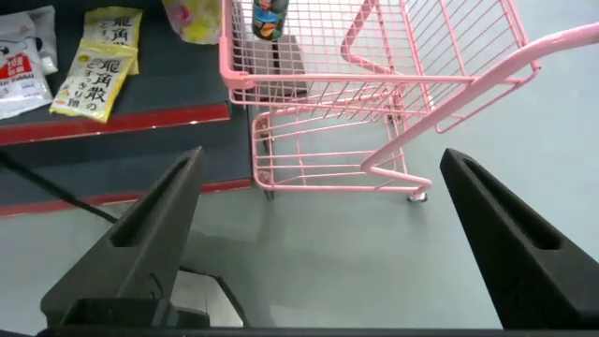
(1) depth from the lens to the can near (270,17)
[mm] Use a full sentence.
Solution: In this image, the depth of the can near (270,17) is roughly 574 mm.
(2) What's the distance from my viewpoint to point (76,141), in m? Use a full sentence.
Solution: Point (76,141) appears at a camera distance of 1.080 m.
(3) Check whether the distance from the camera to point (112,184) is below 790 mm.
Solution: no
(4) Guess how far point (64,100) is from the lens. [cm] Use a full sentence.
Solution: The range from the camera to point (64,100) is 65.4 cm.
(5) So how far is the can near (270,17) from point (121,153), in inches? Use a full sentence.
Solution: The can near (270,17) and point (121,153) sit about 31.4 in from each other.
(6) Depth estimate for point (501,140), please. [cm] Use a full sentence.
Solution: Measured from the camera, point (501,140) is 126.5 cm away.
